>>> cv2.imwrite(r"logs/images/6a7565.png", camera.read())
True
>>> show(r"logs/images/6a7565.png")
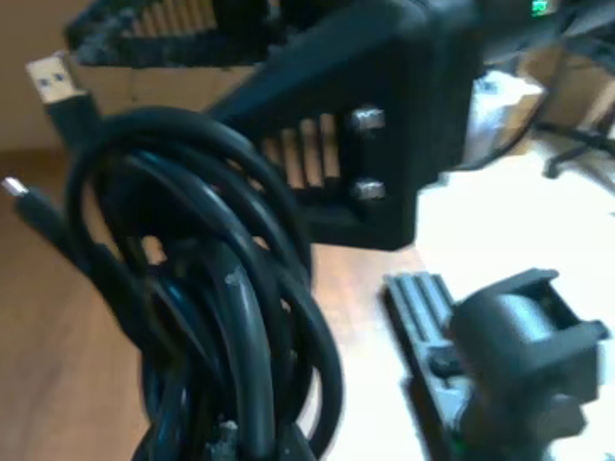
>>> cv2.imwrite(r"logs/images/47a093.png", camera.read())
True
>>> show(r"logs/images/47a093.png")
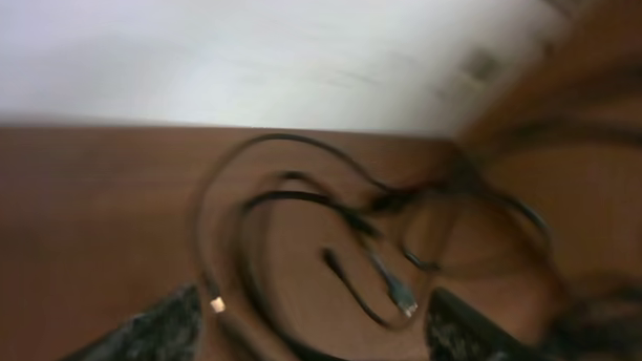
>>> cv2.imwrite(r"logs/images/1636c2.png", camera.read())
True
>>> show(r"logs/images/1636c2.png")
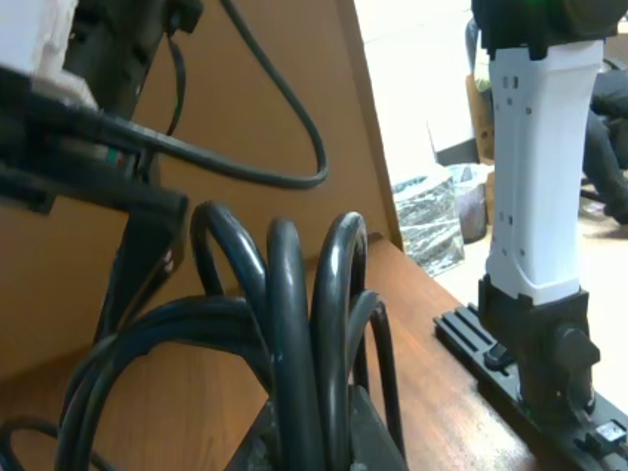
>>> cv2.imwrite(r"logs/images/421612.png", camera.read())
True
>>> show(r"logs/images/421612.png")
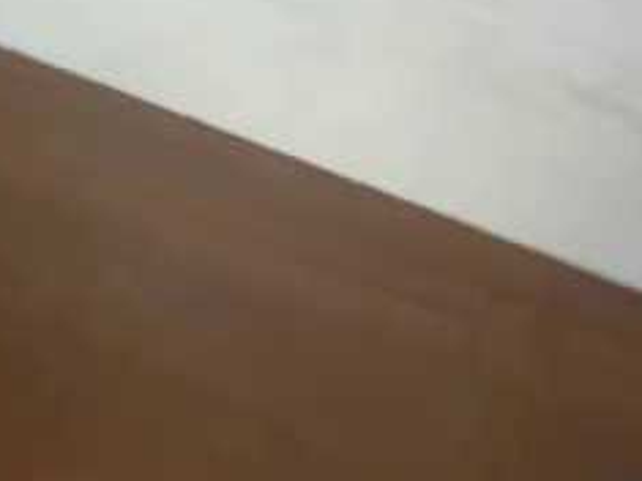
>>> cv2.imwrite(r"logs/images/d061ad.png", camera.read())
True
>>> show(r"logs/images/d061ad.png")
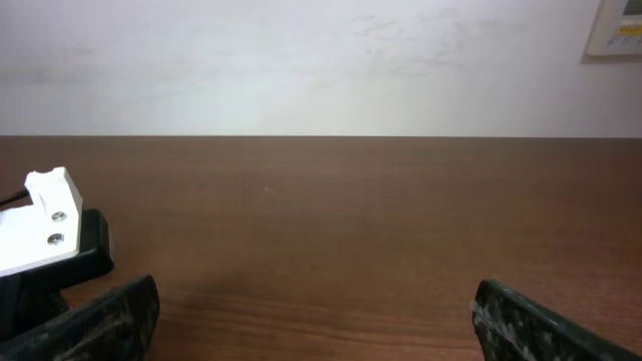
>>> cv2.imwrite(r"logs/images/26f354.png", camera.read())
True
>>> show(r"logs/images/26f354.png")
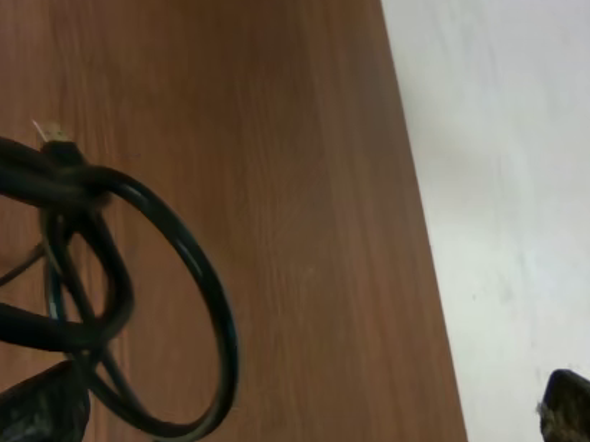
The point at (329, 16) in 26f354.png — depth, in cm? 60.6 cm from the camera.
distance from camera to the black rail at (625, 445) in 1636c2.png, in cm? I'd estimate 39.5 cm.
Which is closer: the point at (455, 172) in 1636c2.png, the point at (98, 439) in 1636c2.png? Going with the point at (98, 439) in 1636c2.png.
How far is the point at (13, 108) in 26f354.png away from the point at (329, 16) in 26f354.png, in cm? I get 38.9 cm.
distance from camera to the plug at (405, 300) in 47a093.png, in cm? Around 51.2 cm.
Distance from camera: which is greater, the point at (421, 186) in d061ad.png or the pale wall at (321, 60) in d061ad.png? The pale wall at (321, 60) in d061ad.png lies farther out.
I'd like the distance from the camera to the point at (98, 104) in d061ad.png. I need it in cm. Maybe 65.9 cm.
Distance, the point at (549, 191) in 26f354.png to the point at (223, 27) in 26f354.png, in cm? I'd say 39.0 cm.
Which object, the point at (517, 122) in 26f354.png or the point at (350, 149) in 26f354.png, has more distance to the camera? The point at (350, 149) in 26f354.png is farther.
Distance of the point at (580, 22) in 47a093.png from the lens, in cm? The point at (580, 22) in 47a093.png sits about 73.8 cm away.
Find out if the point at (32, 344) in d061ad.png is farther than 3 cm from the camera yes
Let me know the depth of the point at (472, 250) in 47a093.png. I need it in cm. It's roughly 67.4 cm from the lens.
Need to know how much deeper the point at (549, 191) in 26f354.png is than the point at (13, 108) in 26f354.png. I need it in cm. Depth difference is 8.1 cm.
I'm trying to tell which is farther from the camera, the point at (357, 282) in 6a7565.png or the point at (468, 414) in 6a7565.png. The point at (357, 282) in 6a7565.png is more distant.
